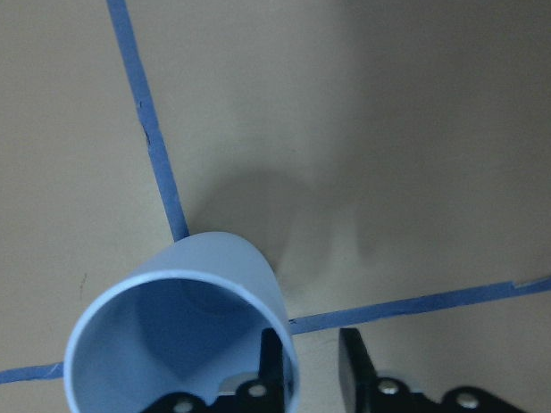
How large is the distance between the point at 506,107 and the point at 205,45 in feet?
0.53

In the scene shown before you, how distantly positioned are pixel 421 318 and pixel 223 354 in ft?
0.38

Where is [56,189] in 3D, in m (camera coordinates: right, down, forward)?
(-0.129, -0.010, 0.245)

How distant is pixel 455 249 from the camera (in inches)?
9.18

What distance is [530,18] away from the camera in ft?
0.68

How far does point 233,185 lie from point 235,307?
0.08 meters

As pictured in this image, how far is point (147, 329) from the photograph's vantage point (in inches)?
8.55

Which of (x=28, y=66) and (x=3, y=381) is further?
(x=3, y=381)

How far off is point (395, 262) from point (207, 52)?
6.17 inches

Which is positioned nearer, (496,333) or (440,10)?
(440,10)

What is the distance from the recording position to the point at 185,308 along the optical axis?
0.816 feet

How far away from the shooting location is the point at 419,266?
23.7cm

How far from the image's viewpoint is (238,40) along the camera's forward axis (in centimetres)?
22.0

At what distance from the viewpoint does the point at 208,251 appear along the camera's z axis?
191mm

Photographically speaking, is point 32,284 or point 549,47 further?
point 32,284

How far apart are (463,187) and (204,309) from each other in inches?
6.56

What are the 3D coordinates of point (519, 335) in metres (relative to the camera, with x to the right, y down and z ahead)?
(0.143, 0.076, 0.241)

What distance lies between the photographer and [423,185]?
0.746 feet

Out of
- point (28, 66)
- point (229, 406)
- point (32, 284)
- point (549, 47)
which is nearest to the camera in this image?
point (229, 406)

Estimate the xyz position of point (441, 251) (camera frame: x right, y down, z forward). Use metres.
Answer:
(0.094, 0.025, 0.234)

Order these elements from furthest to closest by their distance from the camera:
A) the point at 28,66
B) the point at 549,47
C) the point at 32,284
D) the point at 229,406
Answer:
1. the point at 32,284
2. the point at 28,66
3. the point at 549,47
4. the point at 229,406

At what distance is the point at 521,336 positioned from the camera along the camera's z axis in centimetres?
24.1

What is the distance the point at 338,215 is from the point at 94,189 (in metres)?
0.14
